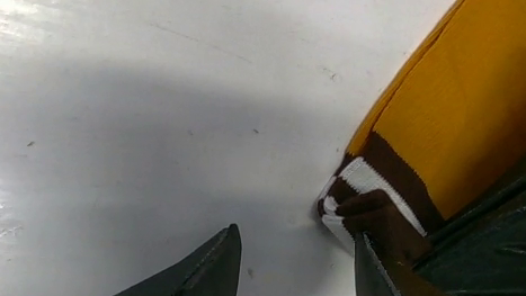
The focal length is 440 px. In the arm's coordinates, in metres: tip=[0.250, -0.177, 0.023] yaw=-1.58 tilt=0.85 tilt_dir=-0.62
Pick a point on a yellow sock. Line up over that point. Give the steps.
Yellow sock: pixel (484, 86)
Where the gripper would land: (275, 228)
Offset right in the image: about 0.105 m
Offset up in the image: about 0.053 m
Image right, in the arm's axes = (cos(yaw), sin(yaw)) = (cos(-1.58), sin(-1.58)) = (-0.009, -1.000)
Image up, in the arm's axes = (-sin(yaw), cos(yaw)) = (1.000, -0.009)
Move = offset right * image right + offset up * image up = 0.105 * (-0.009, -1.000) + 0.053 * (1.000, -0.009) = (0.052, -0.105) m
Target = tip + move = (0.250, -0.177) + (0.052, -0.105) = (0.302, -0.282) m
Length of the move = sqrt(0.052^2 + (-0.105)^2) = 0.117 m
Lined up before the move (within 0.02 m)? 0.117 >= 0.02, so no
